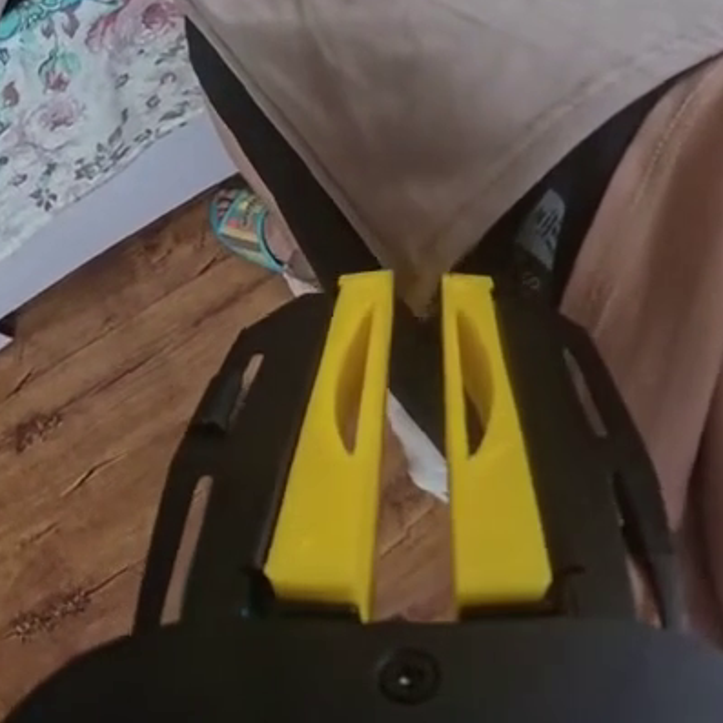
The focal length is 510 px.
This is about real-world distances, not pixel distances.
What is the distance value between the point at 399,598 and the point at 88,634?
1.649 feet

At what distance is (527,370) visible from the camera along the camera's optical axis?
0.090 metres

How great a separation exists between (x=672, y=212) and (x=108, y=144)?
1.915 ft

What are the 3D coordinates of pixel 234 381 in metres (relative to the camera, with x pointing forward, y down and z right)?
(0.093, 0.004, -0.023)

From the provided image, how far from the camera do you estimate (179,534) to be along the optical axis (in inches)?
2.91

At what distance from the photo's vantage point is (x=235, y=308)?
82.6 cm

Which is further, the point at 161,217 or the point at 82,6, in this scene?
the point at 161,217

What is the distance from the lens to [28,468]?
0.770 metres

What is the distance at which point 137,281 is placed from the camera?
832mm

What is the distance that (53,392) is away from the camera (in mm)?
794

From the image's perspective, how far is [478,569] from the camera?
66 mm

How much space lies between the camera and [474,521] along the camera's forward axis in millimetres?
72

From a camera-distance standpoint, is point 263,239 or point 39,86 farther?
point 263,239

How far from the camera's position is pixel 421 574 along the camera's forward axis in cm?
75.6

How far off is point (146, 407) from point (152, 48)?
0.538 m

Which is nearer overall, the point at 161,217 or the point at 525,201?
the point at 525,201

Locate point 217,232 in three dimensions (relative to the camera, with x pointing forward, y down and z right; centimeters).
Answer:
(82.6, -20.9, -24.4)

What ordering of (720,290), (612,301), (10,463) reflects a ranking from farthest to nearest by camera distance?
(10,463), (612,301), (720,290)

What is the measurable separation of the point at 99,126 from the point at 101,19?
0.458 ft

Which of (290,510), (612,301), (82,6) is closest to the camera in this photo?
(290,510)

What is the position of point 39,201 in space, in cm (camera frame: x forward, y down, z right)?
(53.1, -17.2, -39.0)

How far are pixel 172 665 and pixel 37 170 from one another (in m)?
0.601
